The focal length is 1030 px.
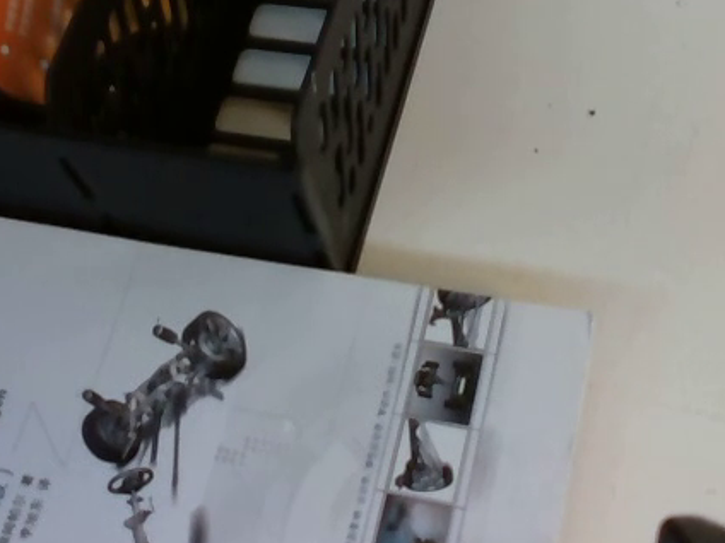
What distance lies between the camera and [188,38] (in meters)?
0.412

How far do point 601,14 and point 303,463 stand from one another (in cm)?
22.6

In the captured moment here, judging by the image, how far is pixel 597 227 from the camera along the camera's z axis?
0.391 meters

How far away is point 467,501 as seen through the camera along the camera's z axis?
0.323m

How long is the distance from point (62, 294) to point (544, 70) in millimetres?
209

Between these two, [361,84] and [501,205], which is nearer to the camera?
[361,84]

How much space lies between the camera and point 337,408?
34.3 cm

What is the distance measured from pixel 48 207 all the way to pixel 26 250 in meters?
0.021

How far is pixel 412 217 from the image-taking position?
0.404m

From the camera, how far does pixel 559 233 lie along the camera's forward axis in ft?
1.287

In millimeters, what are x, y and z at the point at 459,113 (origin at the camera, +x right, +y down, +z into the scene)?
(39, -63, 423)

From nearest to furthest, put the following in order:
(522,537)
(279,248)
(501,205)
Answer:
(522,537)
(279,248)
(501,205)

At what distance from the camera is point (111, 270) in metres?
0.378

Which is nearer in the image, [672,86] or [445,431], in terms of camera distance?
[445,431]

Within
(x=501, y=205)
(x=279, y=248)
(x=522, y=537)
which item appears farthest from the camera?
(x=501, y=205)

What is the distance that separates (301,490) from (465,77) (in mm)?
189

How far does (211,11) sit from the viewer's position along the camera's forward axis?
42.7 cm

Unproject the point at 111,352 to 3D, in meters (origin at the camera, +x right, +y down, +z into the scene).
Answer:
(-0.089, 0.029, 0.364)

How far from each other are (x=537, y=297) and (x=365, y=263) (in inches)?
2.61

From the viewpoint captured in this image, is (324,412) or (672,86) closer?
(324,412)

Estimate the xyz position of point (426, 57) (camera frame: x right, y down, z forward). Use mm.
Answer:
(26, -89, 437)

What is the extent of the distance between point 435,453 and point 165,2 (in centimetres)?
19.6

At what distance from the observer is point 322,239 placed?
0.347 meters
